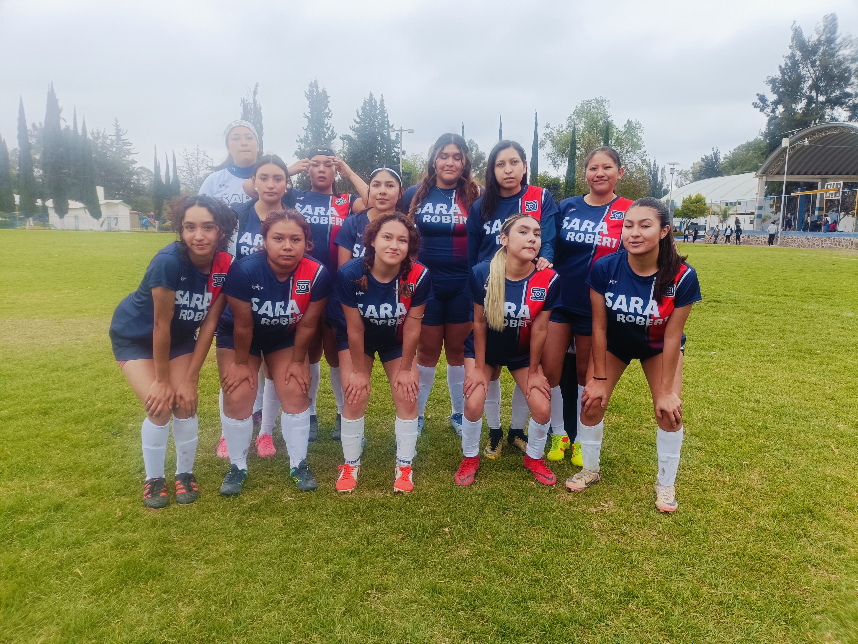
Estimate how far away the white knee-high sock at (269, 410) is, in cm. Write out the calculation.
Endpoints: (273, 380), (268, 434)
Physical size ~ 29.5 cm
Apparent size = sqrt((273 - 268)**2 + (434 - 380)**2) = 54 px
Focal length ~ 620 px
Depth = focal length * physical size / apparent size = 620 * 29.5 / 54 = 338.7 cm
